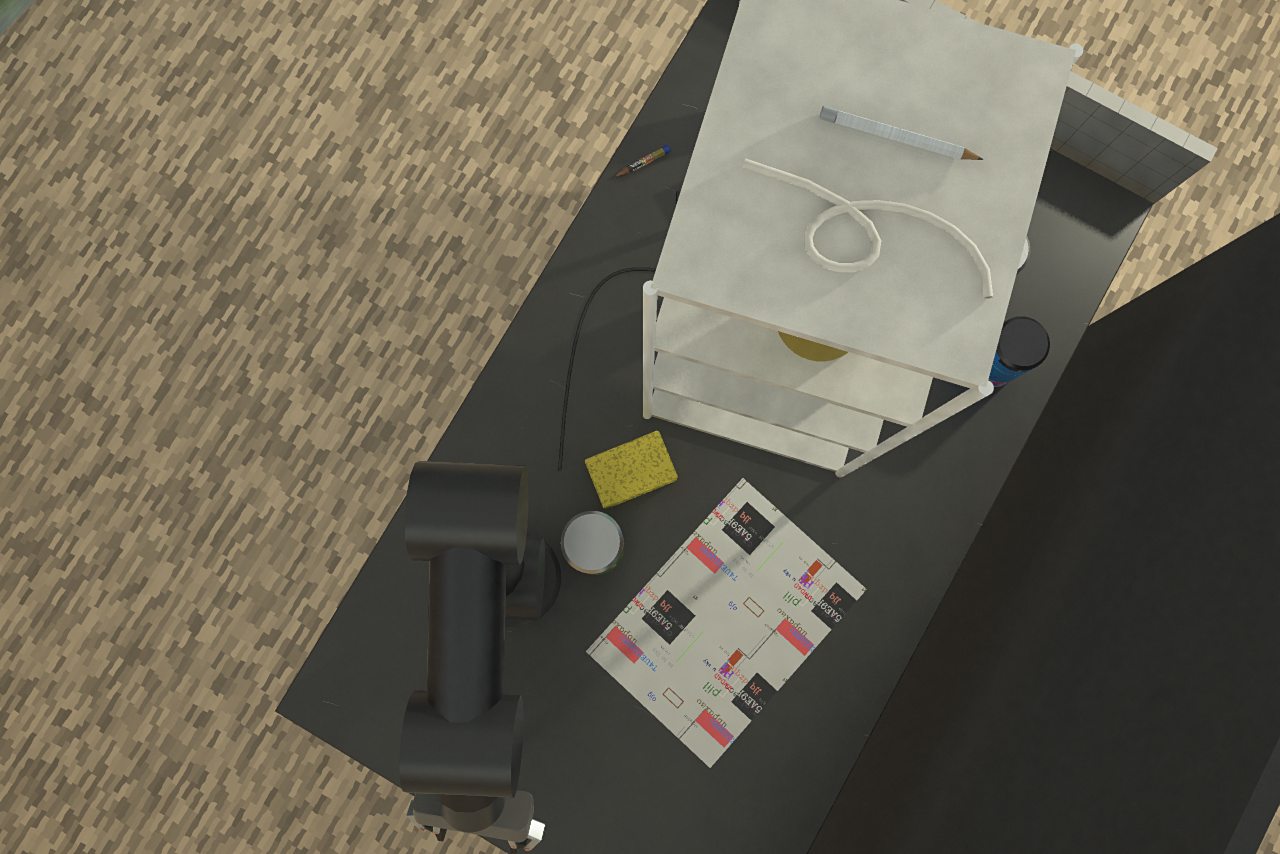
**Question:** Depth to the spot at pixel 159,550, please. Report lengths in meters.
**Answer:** 2.36

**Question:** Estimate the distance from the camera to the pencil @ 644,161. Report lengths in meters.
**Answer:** 1.48

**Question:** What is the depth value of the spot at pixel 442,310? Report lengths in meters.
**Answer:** 2.43

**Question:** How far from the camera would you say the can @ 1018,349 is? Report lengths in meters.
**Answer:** 1.32

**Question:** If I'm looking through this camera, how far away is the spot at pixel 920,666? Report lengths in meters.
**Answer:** 1.80

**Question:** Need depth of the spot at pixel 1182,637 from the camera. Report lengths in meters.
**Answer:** 1.02

